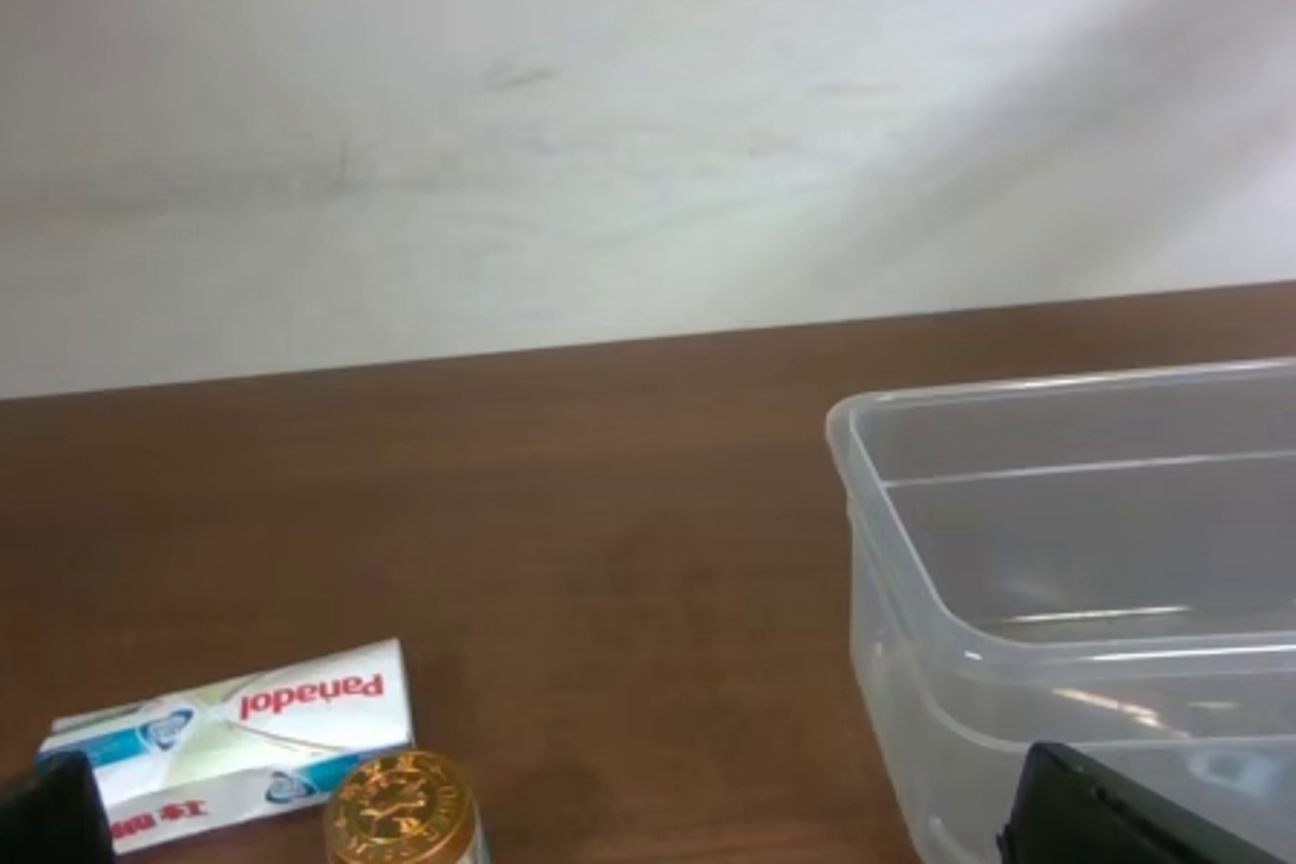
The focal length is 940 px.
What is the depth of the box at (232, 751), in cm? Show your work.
Actual size ≈ 4.7 cm
Edge pixels: (216, 682), (249, 819)
Size in pixels = √((249 - 216)² + (819 - 682)²) = 141 px
Distance from the camera = focal length · actual size / size in pixels = 940 · 4.7 / 141 = 31.3 cm
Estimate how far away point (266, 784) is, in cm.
29.7
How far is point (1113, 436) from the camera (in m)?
0.302
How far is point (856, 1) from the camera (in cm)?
52.8
